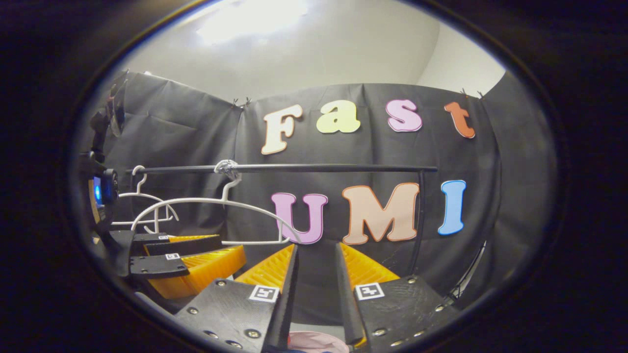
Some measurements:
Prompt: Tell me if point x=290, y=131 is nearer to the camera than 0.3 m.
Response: no

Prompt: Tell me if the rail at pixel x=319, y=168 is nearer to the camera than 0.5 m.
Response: yes

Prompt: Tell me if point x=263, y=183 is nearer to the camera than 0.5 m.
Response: no

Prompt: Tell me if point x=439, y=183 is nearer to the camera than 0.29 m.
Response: no

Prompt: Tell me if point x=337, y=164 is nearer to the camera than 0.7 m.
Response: yes

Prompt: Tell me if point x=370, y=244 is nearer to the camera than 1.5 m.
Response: yes

